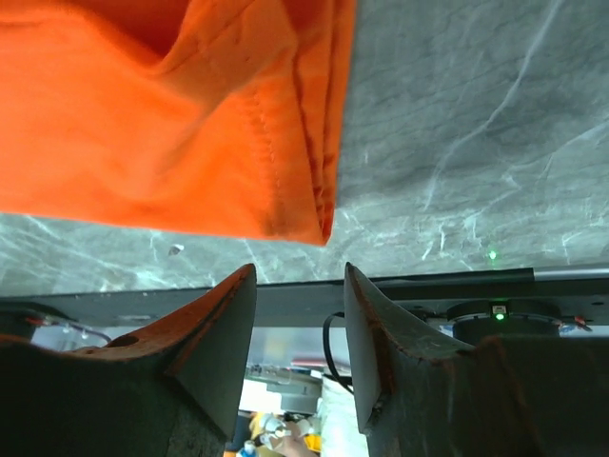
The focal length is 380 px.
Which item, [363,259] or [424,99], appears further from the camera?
[363,259]

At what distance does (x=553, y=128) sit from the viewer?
110mm

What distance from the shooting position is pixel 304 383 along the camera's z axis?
105.5cm

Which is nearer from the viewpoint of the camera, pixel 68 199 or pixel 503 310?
pixel 68 199

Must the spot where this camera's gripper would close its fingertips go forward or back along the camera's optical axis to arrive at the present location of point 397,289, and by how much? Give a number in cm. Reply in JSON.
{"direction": "forward", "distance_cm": 10.3}

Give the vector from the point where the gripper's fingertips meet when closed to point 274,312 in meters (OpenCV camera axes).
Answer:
(-0.030, 0.062, 0.202)

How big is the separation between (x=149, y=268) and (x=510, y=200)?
9.58 inches

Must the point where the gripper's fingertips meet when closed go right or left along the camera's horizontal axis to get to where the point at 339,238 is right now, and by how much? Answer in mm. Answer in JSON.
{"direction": "right", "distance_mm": 19}

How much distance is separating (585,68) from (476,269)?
0.461 ft

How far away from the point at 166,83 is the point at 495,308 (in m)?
0.21

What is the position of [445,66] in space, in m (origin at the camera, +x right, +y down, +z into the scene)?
(0.034, -0.041, 0.095)

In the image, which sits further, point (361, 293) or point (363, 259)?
point (363, 259)

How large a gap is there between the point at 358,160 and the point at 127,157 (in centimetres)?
8.3

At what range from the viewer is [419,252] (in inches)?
7.90

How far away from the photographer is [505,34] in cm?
8.5

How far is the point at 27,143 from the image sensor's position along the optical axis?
0.14m

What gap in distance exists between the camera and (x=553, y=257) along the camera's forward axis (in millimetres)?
188

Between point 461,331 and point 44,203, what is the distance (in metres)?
0.24

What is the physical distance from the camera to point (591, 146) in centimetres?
11.4

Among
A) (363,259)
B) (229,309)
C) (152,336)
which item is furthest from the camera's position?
(363,259)

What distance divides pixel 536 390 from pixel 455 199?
5.01 inches

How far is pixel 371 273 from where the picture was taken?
0.777ft

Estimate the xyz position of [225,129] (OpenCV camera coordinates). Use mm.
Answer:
(-28, -31, 120)

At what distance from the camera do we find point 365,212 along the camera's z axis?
16.7 cm

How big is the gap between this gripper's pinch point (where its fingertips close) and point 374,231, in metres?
0.05

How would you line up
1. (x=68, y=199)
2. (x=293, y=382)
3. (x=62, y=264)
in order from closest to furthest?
1. (x=68, y=199)
2. (x=62, y=264)
3. (x=293, y=382)

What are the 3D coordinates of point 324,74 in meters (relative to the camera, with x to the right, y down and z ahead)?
(0.003, -0.039, 0.096)
